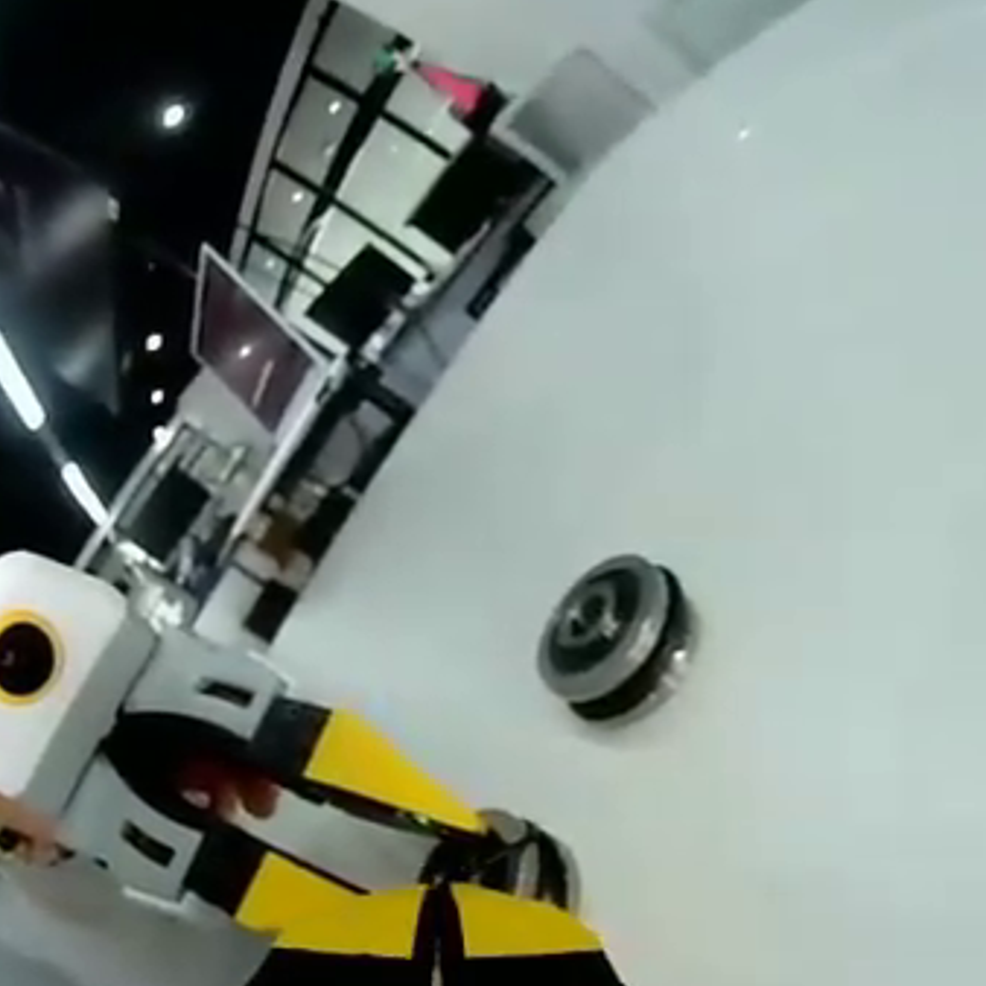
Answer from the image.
> Do you know how wide the small round metal wheel @ (614, 643) is?
(A) 19.4 centimetres
(B) 42.6 centimetres
(C) 8.8 centimetres
(D) 4.0 centimetres
D
> Need the farther of the monitor @ (243, 342) and the small round metal wheel @ (614, 643) from the camera.
(A) the monitor
(B) the small round metal wheel
A
